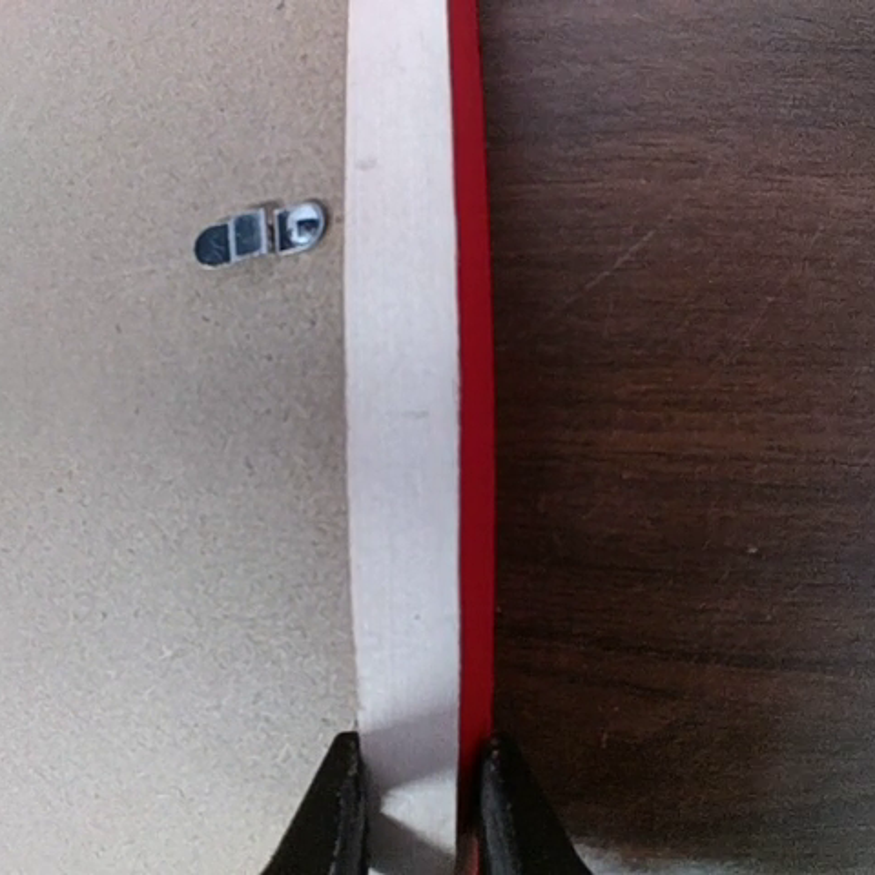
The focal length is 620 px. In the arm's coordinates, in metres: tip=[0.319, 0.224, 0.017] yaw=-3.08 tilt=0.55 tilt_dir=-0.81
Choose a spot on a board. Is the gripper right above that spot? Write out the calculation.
Board: pixel (93, 509)
Going straight down, the gripper lands at: (433, 756)
Offset right in the picture ≈ -0.079 m
Offset up in the picture ≈ 0.038 m
Picture right, in the arm's axes = (cos(yaw), sin(yaw)) = (cos(-3.08), sin(-3.08)) = (-0.998, -0.062)
Picture up, in the arm's axes = (-sin(yaw), cos(yaw)) = (0.062, -0.998)
Move = offset right * picture right + offset up * picture up = -0.079 * (-0.998, -0.062) + 0.038 * (0.062, -0.998) = (0.081, -0.033) m
New position = tip + move = (0.319, 0.224) + (0.081, -0.033) = (0.400, 0.191) m
Length of the move = sqrt(0.081^2 + (-0.033)^2) = 0.087 m
Lined up (within 0.02 m)? 0.087 >= 0.02, so no
